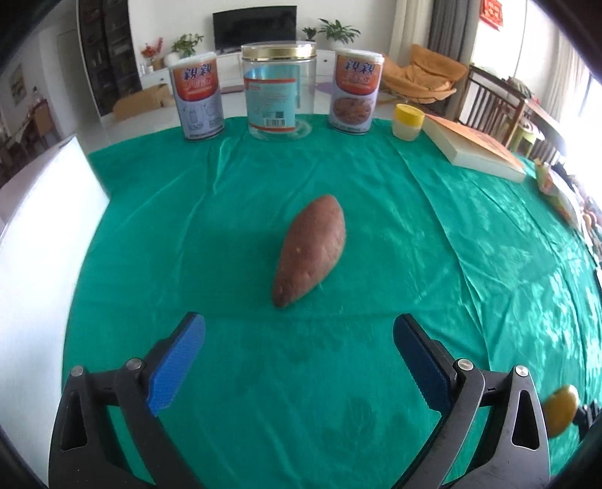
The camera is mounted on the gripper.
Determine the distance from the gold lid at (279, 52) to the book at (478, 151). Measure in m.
0.315 meters
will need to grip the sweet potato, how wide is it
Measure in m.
0.035 meters
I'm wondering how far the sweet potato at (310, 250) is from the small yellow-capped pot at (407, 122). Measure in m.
0.269 meters
